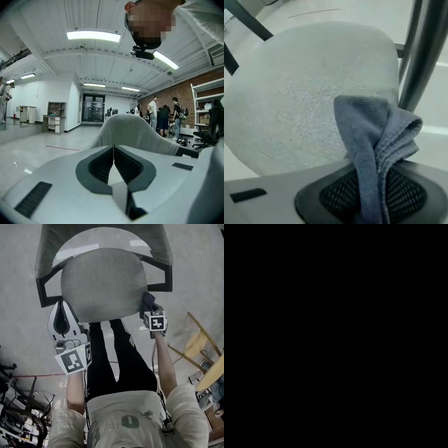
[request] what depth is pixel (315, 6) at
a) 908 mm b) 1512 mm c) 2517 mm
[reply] b
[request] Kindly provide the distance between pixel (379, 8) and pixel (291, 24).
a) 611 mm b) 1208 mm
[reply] b
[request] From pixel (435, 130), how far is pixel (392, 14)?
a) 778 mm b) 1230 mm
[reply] b
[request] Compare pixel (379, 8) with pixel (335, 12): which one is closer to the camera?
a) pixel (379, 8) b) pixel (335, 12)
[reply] a
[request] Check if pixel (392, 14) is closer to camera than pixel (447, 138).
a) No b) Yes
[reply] a
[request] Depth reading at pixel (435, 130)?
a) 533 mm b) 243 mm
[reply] a
